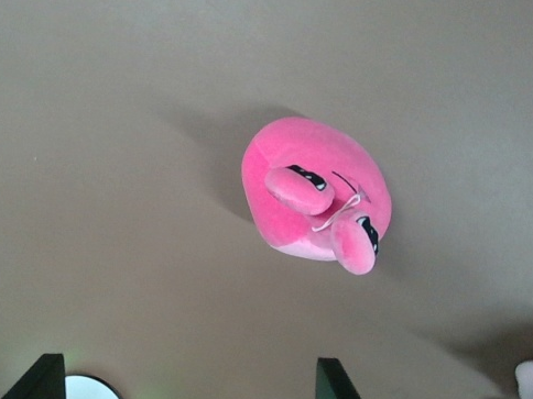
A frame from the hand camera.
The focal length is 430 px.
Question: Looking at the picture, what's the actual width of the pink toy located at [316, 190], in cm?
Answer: 17 cm

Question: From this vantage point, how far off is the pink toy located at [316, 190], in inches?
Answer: 15 in

